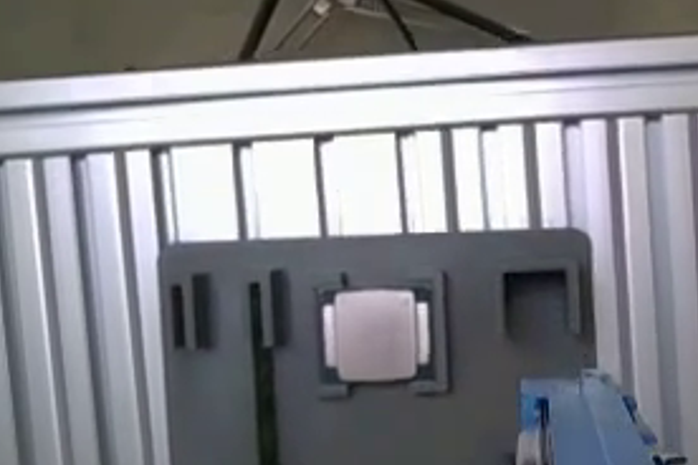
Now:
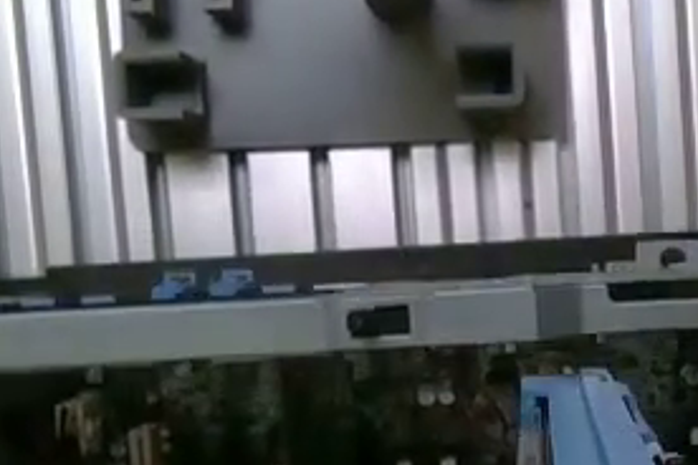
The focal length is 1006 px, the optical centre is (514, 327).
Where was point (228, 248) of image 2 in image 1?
out of view
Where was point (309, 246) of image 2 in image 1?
out of view
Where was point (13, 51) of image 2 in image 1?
out of view
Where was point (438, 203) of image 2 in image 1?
out of view
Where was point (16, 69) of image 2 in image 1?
out of view
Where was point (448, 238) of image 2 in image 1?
out of view
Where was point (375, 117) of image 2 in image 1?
out of view
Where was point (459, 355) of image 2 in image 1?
out of view
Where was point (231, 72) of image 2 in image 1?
out of view
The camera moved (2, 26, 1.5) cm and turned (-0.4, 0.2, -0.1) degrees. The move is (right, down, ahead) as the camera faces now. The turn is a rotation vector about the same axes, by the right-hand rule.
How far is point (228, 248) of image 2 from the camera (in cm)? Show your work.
In image 1: out of view, so can't triangulate
Depth by eye ≈ 47.9 cm
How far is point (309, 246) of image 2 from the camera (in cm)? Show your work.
In image 1: out of view, so can't triangulate
Depth by eye ≈ 48.1 cm
